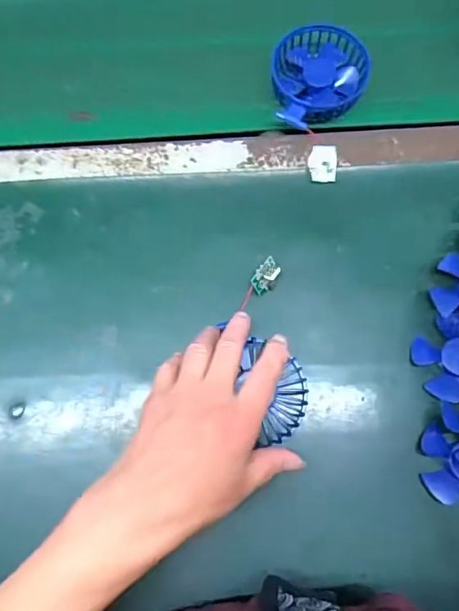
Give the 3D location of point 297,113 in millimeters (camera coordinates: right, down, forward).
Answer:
(62, -175, 428)

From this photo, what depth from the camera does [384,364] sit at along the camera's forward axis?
1.304 feet

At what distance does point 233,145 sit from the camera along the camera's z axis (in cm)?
44.2

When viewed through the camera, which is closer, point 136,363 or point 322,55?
point 136,363

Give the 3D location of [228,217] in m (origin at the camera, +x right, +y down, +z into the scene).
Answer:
(-0.001, -0.078, 0.416)

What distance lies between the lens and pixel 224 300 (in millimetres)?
406

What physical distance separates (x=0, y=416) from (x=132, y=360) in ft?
0.375

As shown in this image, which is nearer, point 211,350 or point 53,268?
point 211,350

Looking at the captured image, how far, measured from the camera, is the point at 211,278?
16.10 inches

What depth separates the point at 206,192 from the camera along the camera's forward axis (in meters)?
0.422

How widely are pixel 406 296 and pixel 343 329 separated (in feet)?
0.198

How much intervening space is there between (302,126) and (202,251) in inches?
5.72

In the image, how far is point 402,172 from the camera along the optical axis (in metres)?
0.435

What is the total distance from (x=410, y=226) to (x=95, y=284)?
0.282 meters

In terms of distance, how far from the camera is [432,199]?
42.4 centimetres

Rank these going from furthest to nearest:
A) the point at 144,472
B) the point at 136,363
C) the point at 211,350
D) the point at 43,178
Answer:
the point at 43,178
the point at 136,363
the point at 211,350
the point at 144,472

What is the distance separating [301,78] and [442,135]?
143 mm

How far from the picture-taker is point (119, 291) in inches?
15.99

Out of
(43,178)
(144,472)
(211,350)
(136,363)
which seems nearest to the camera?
(144,472)

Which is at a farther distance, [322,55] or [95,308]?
[322,55]

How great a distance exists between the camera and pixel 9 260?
0.415m

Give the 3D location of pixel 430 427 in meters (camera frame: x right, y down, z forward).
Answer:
(0.164, 0.100, 0.385)

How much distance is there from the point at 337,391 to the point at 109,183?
0.270 meters
